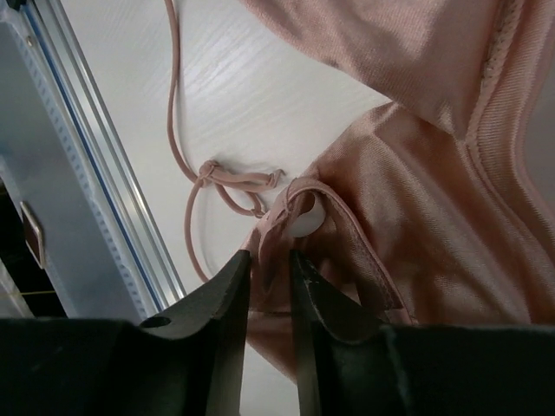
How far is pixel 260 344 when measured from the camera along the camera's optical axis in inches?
5.38

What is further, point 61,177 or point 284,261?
point 61,177

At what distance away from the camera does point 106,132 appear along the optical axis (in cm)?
30.4

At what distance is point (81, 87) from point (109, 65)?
0.068 meters

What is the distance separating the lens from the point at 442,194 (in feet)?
0.385

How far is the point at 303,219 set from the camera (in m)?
0.136

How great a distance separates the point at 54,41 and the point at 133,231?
0.629 feet

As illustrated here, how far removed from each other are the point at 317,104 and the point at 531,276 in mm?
103

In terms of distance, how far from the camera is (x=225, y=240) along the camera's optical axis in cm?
23.5

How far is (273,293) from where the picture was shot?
5.53 inches

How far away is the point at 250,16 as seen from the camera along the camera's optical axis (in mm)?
157

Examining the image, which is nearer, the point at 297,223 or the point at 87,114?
the point at 297,223

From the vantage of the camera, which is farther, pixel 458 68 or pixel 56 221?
pixel 56 221

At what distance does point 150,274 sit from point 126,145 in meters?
0.134

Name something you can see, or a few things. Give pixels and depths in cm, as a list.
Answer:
- glossy pale-pink bra (434, 199): 11.7 cm

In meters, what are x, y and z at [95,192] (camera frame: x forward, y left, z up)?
(0.359, 0.193, 0.019)

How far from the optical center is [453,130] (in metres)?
0.110

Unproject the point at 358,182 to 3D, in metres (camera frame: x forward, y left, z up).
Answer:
(0.130, -0.031, 0.011)
